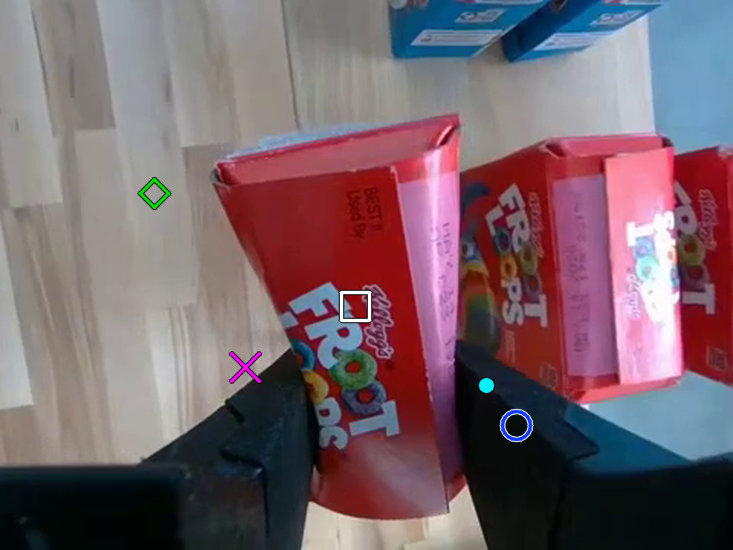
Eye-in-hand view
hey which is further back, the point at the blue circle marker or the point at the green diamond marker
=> point at the green diamond marker
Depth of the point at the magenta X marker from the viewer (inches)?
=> 15.2
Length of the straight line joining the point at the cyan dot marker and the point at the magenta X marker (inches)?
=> 13.0
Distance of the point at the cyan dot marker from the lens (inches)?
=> 3.2
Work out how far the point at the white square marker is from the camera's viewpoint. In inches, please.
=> 3.2
